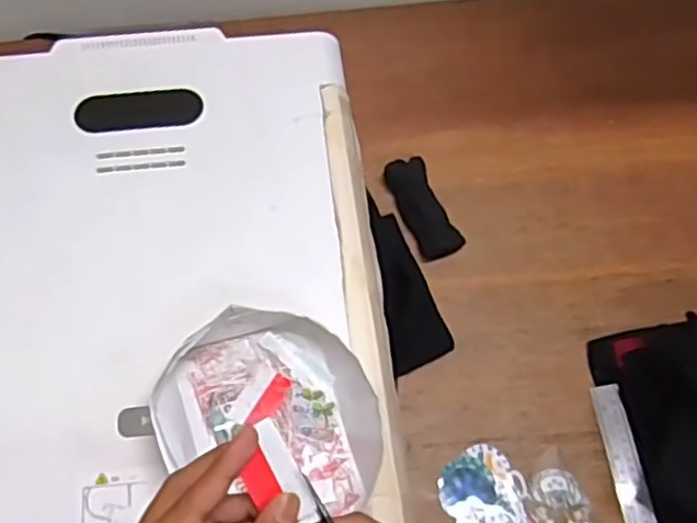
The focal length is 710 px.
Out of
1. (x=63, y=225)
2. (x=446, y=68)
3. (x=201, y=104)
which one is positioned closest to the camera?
(x=63, y=225)

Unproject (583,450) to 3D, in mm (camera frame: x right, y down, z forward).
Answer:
(244, 197, 753)

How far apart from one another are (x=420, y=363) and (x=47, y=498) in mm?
397

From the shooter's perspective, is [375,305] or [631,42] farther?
[631,42]

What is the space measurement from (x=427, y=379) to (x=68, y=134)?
1.455 ft

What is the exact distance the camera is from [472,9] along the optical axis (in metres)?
1.019

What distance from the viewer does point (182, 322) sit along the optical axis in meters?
0.600

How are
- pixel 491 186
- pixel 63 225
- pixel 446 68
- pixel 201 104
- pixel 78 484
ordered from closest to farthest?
pixel 78 484, pixel 63 225, pixel 201 104, pixel 491 186, pixel 446 68

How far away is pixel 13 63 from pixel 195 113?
0.644ft

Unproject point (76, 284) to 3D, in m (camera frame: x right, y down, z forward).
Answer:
(-0.237, 0.020, 0.597)

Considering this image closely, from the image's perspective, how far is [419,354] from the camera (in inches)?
30.09

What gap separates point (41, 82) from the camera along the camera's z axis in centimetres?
68.1

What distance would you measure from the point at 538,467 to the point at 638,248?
28.8 cm

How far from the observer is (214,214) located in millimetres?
641

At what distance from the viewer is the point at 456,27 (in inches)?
39.35

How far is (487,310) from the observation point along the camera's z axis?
804 mm

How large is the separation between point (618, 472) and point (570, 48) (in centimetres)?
54.5

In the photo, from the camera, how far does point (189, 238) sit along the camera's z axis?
630mm

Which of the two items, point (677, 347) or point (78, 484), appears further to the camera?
point (677, 347)

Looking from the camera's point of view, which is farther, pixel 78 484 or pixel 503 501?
pixel 503 501

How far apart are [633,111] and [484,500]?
525 mm

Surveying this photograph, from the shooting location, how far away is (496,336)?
2.594ft

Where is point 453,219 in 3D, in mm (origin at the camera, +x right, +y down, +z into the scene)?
(120, -48, 836)
